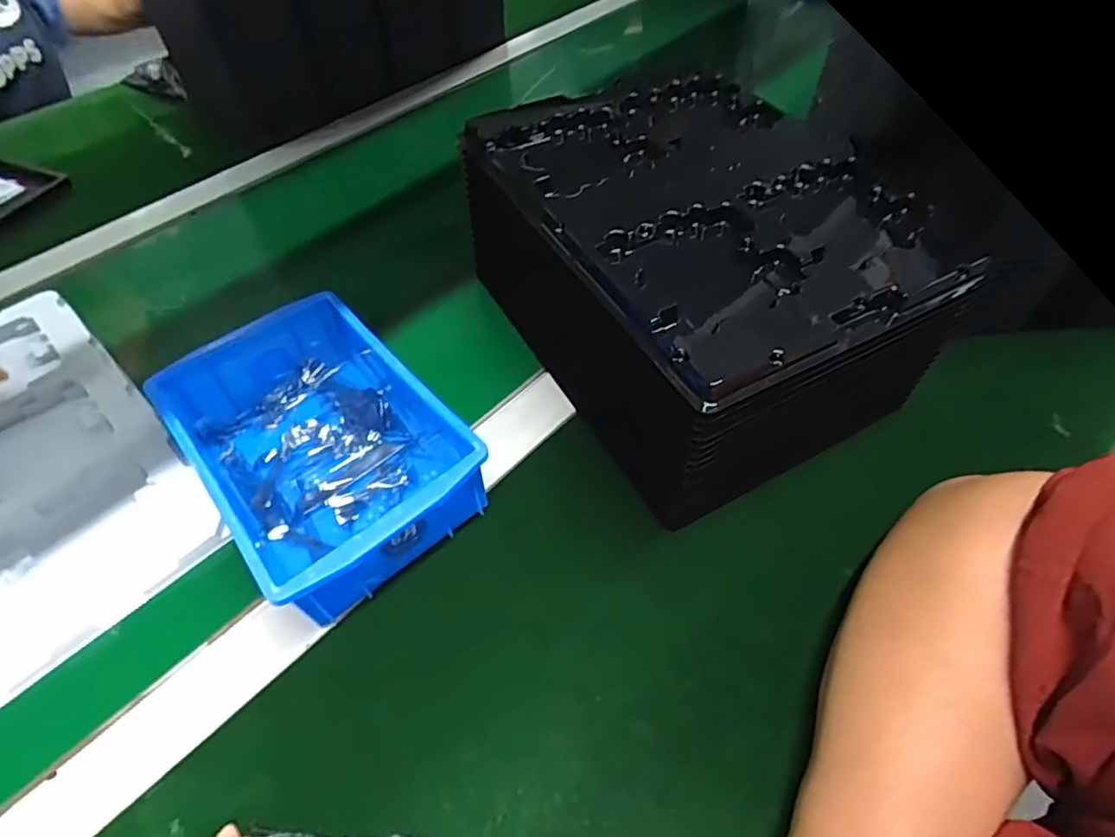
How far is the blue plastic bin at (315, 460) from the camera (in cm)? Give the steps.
Edge pixels: (252, 320), (400, 571)
Real size ≈ 18.4 cm
Apparent size = √((400 − 252)² + (571 − 320)²) = 291 px
Focal length ≈ 610 px
Depth = focal length × real size / apparent size = 610 × 18.4 / 291 = 38.6 cm
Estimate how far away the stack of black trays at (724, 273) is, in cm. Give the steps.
Edge pixels: (548, 97), (815, 456)
Real size ≈ 31.3 cm
Apparent size = √((815 − 548)² + (456 − 97)²) = 447 px
Depth = focal length × real size / apparent size = 610 × 31.3 / 447 = 42.7 cm
